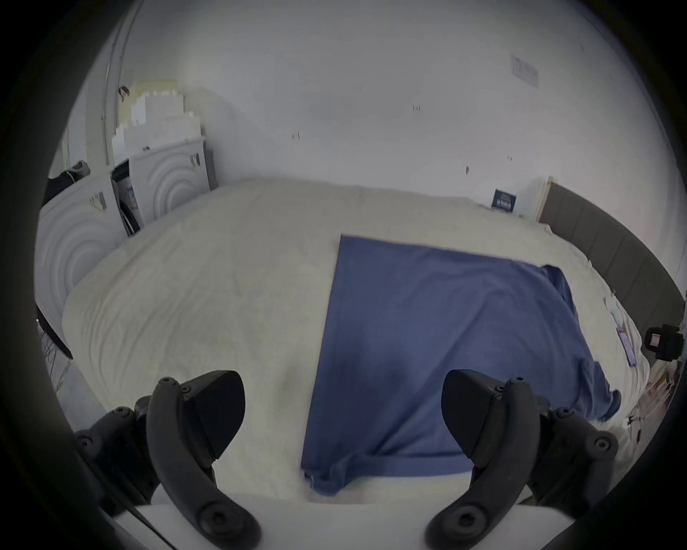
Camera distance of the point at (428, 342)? 27.5 cm.
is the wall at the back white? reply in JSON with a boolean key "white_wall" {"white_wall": true}
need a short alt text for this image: Wide-angle gripper view of a piece of blue fabric spread out on a pale-covered surface.
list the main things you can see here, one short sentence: A blue cloth on a pale-covered surface, two black gripper jaws, white panels with round ridges on the left, a dark grey headboard-like panel on the right and a white wall.
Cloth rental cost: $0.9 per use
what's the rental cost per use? $0.9 per use
